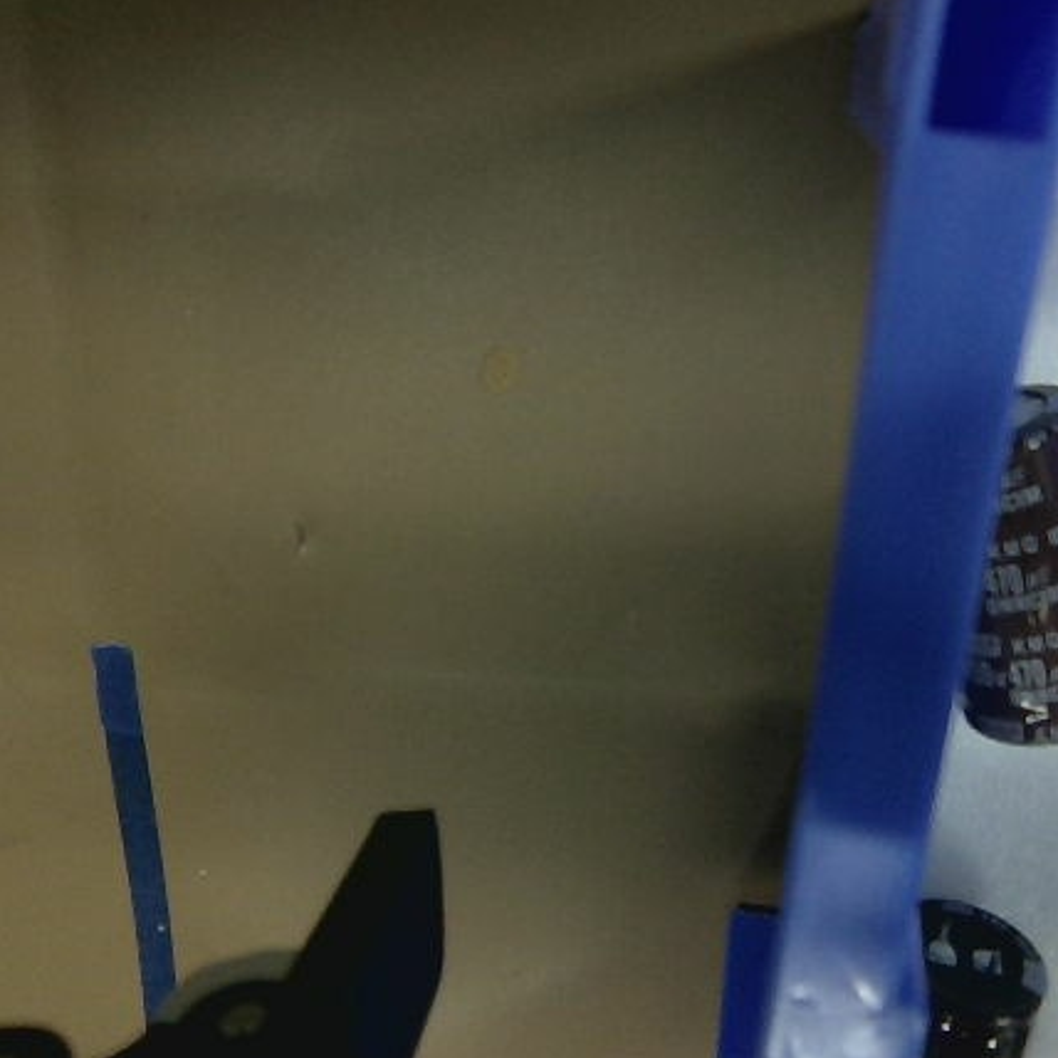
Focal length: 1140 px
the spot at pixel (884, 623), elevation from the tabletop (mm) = 135
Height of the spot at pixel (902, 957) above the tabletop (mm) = 134
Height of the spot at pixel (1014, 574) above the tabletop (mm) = 56
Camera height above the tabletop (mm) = 221
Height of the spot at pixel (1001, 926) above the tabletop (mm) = 31
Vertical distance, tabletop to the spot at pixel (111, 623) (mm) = 0
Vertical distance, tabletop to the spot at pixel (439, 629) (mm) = 0
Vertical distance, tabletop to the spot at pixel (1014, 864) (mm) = 26
